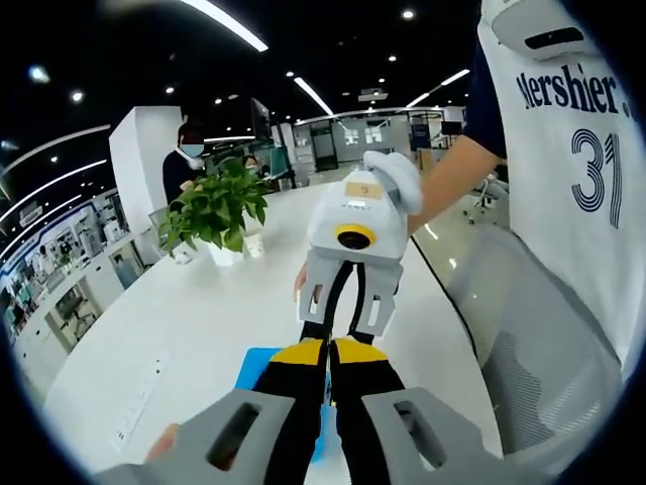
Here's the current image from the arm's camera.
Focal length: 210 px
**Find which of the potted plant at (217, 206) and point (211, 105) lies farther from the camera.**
Point (211, 105)

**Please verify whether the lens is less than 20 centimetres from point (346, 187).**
Yes

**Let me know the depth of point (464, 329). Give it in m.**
0.293 metres

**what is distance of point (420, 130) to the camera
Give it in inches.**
199.0 inches

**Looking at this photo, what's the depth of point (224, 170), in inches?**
23.2 inches

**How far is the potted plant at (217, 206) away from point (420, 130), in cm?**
626.8 centimetres

